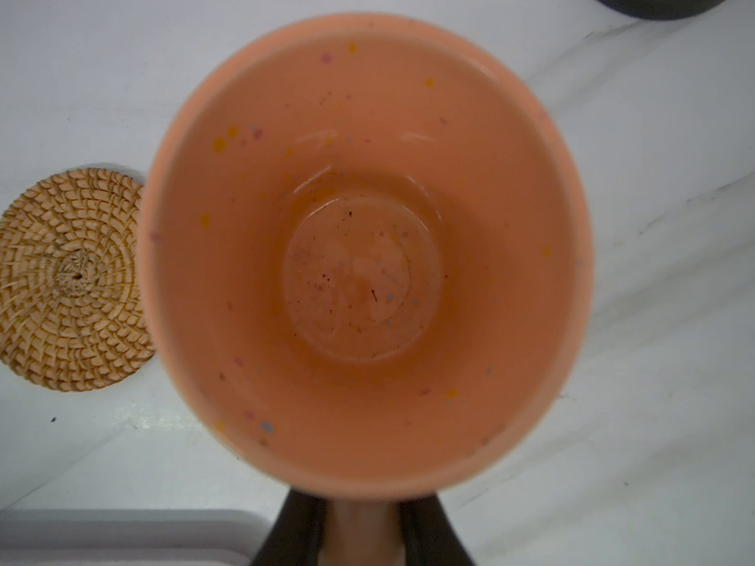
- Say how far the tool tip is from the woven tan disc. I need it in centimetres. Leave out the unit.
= 17.1
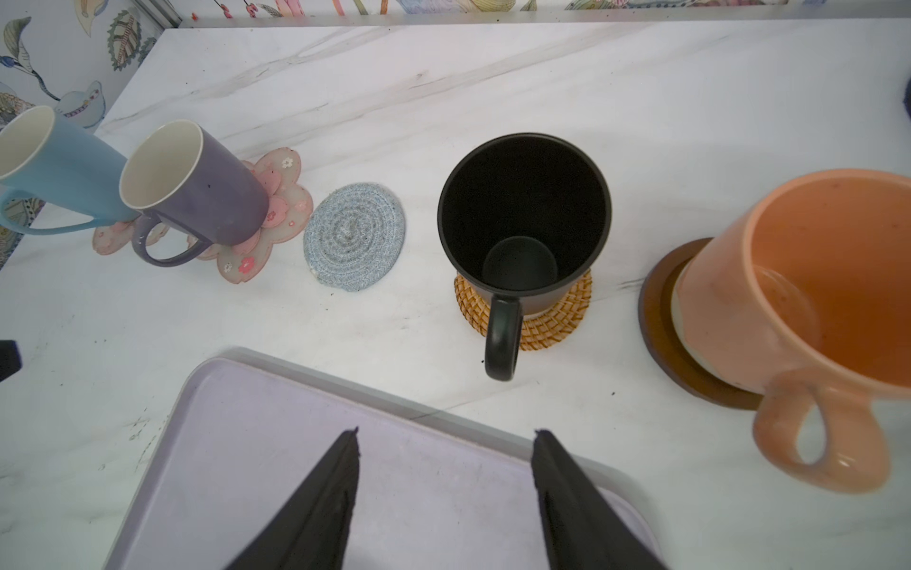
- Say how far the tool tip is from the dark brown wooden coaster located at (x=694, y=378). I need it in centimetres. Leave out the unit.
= 19.8
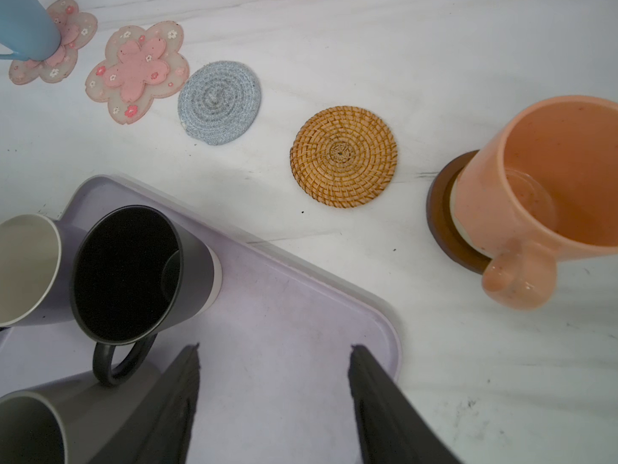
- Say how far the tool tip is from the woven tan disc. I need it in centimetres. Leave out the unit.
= 24.0
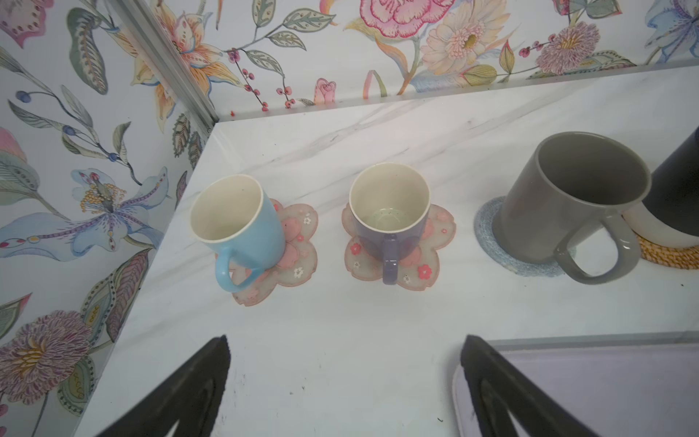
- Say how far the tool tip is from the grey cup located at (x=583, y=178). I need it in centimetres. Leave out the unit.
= 29.1
